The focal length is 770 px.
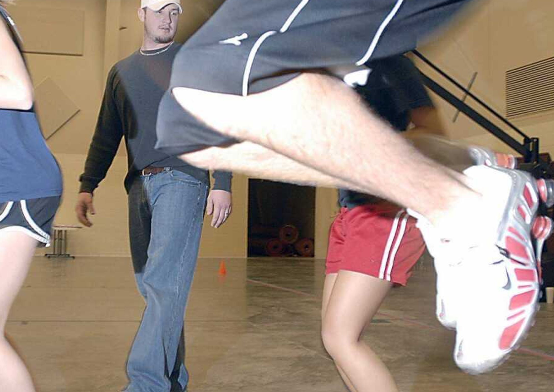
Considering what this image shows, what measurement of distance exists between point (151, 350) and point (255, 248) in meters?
15.3

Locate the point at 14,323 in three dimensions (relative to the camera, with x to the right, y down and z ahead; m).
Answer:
(-1.69, 0.82, 4.94)

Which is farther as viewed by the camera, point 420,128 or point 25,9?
point 25,9

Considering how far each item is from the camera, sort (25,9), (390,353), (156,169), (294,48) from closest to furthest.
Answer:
(294,48), (156,169), (390,353), (25,9)

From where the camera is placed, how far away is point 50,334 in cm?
454

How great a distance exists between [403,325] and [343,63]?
4.36 meters

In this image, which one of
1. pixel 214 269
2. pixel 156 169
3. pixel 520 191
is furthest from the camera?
pixel 214 269

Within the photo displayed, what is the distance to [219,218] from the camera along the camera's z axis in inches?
117

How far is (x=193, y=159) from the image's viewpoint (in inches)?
52.6

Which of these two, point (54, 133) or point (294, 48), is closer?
point (294, 48)

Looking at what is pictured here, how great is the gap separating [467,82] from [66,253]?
8.31 meters

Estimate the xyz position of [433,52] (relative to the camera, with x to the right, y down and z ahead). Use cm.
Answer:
(281, -258, 1398)

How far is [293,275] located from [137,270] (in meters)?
7.81

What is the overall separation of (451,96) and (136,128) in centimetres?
235

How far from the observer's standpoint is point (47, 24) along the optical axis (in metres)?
15.6

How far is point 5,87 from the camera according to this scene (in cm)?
161

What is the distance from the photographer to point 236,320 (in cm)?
541

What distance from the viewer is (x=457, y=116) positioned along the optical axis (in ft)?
41.0

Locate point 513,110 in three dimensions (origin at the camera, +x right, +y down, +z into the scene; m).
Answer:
(3.56, -1.29, 11.84)

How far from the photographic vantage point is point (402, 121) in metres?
1.97

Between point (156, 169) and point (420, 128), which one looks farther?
point (156, 169)

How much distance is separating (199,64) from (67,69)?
15387mm

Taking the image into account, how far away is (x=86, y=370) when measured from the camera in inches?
139
